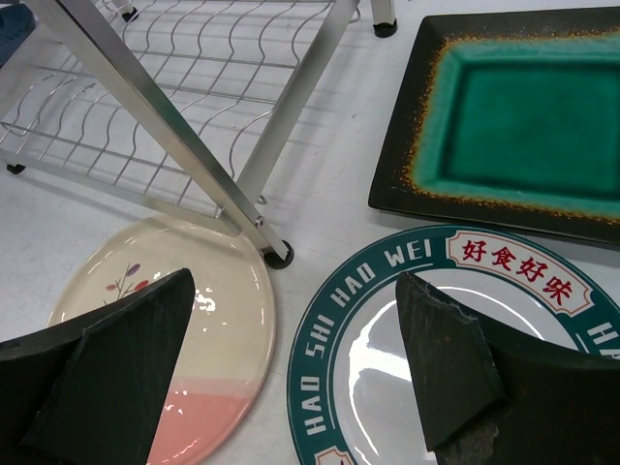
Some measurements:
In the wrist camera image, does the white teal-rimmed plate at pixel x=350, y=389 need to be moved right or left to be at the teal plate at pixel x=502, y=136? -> Right.
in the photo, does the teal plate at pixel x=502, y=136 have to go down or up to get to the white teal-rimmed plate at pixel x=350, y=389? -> Down.
